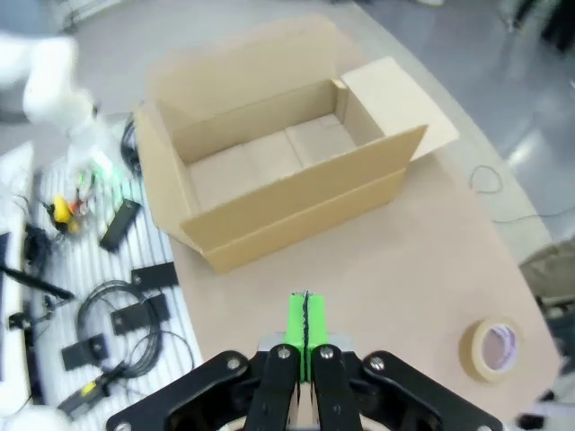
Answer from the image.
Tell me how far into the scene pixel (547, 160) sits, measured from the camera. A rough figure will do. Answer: 165 centimetres from the camera.
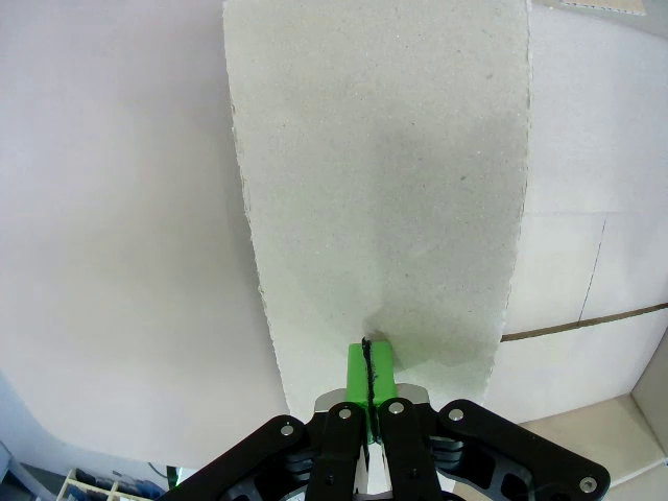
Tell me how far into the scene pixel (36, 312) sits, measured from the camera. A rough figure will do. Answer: 26 centimetres from the camera.
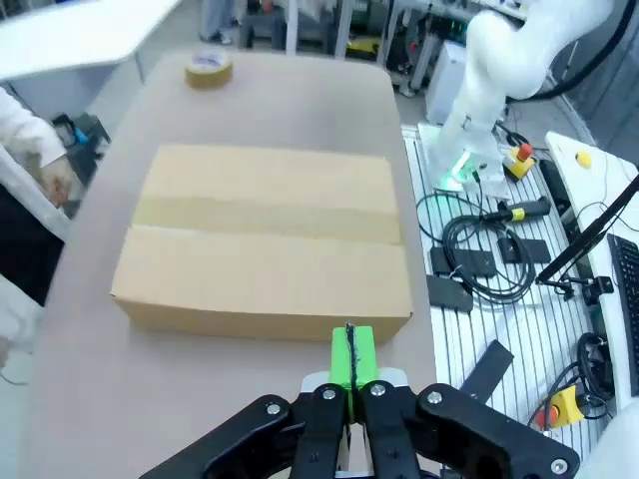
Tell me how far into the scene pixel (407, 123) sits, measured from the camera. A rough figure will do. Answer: 214 centimetres from the camera.
